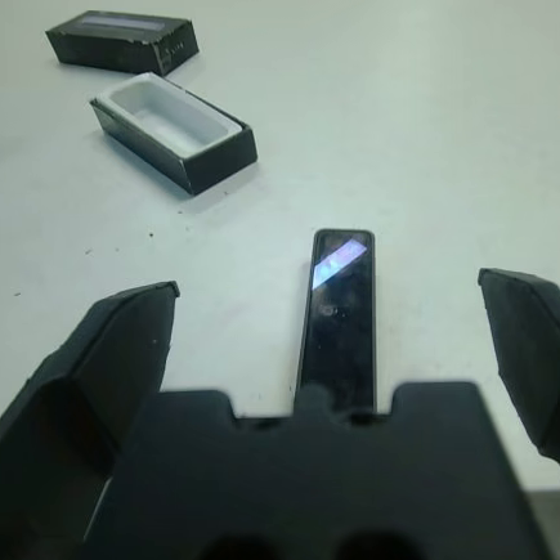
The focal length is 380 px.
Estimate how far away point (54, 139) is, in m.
0.258
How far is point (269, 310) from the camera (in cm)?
17.1
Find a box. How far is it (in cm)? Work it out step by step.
Pixel: (111, 40)
Edges: (46, 35), (197, 49)
Size in the image = √((197 − 46)² + (49 − 35)²) = 152 px
Physical size ≈ 12.8 cm
Depth = focal length × physical size / size in the image = 380 × 12.8 / 152 = 32.0 cm
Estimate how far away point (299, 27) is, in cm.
36.3
